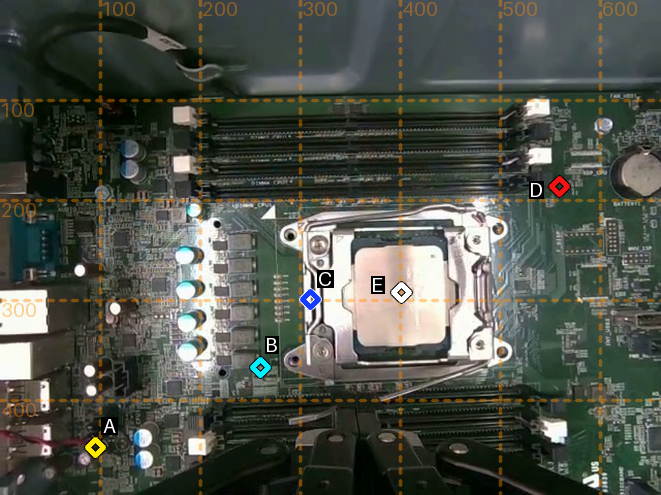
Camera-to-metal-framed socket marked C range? roughly 18.0 cm
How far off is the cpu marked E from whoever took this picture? roughly 17.8 cm
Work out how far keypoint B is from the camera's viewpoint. roughly 18.4 cm
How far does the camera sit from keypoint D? roughly 19.0 cm
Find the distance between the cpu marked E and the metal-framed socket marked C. roughly 4.0 cm
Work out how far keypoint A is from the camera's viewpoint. roughly 17.5 cm
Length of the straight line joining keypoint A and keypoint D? roughly 23.9 cm
